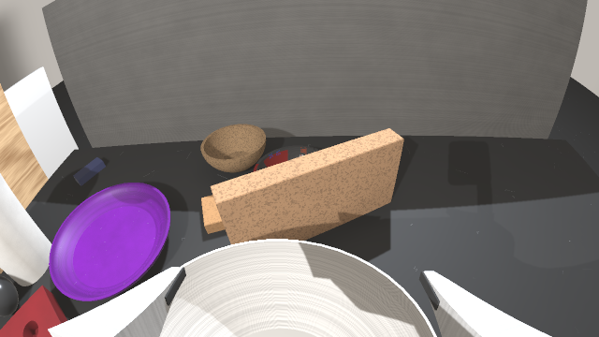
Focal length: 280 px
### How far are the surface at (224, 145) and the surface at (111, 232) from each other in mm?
220 mm

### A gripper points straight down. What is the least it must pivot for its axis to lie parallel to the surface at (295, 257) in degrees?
24°

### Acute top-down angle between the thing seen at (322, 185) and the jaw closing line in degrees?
26°

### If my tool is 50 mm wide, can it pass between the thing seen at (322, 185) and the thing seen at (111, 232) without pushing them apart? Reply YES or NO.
YES

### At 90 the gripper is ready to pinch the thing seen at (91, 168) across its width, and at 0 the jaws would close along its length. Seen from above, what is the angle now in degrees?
62°

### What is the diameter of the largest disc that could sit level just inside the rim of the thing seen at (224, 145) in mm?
89 mm

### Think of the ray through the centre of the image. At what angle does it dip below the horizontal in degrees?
39°

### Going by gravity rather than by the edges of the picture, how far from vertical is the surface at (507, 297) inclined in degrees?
90°

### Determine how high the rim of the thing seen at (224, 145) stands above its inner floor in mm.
36 mm

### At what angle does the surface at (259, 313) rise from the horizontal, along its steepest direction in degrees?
49°

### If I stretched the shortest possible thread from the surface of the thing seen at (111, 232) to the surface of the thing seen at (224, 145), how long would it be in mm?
78 mm

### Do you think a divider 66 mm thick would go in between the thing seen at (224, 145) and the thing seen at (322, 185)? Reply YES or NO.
YES

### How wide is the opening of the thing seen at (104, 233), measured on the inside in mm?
189 mm

